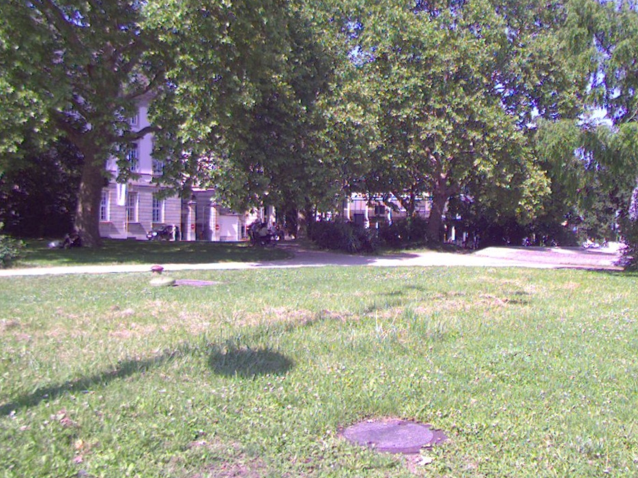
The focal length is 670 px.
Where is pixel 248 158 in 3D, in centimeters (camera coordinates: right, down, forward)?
(-260, -287, 2516)

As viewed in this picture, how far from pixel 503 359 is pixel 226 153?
20.0 meters

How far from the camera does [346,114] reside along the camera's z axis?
26693mm

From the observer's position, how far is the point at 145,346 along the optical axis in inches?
216

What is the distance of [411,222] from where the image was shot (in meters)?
46.5

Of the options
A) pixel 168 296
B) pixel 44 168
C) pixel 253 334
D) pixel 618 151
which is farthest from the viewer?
pixel 44 168

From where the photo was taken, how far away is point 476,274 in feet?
55.0

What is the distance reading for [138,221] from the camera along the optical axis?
68.9 meters

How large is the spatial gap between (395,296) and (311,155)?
18.2 metres

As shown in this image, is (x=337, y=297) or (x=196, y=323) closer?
(x=196, y=323)

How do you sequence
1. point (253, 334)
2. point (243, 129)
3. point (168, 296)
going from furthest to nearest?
point (243, 129) > point (168, 296) > point (253, 334)

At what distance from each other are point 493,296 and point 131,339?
6.03 m

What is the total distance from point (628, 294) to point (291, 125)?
18.4 meters

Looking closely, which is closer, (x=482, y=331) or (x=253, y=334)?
(x=253, y=334)

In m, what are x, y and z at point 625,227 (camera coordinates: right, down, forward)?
(10.49, -0.38, 22.37)

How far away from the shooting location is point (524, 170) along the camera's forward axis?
3861cm

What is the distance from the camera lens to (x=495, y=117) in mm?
36096

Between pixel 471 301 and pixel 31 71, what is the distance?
16358 mm

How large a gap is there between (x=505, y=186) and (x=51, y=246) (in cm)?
2775

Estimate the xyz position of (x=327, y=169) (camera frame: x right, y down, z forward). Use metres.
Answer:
(0.36, -2.68, 27.10)

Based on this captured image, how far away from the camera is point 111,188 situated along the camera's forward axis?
66.3m

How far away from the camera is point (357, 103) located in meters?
29.2
